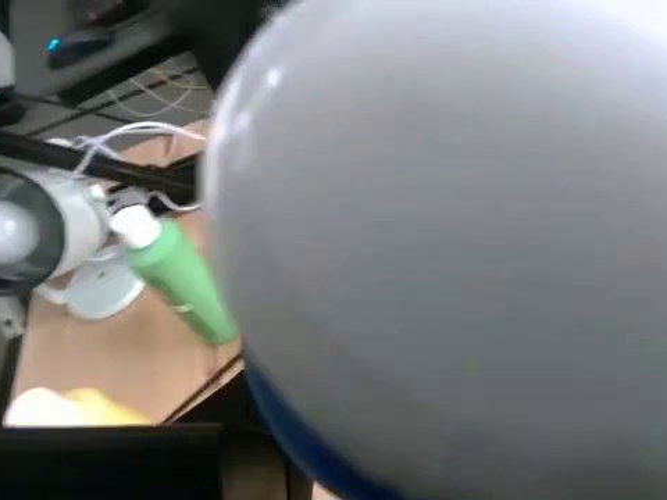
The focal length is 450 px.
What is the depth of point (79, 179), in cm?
47.8
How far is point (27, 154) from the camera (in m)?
0.471
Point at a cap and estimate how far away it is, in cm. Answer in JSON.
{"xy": [135, 222], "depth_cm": 33.7}
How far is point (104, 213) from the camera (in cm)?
48.0
